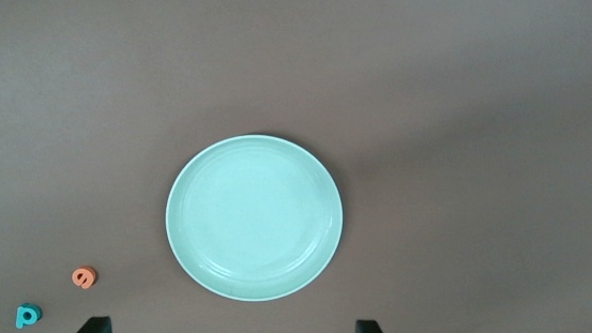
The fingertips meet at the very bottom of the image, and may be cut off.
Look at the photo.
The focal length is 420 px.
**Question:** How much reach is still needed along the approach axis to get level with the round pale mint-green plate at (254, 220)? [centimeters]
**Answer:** 32.2 centimeters

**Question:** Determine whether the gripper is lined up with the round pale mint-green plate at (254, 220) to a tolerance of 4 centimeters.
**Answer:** yes

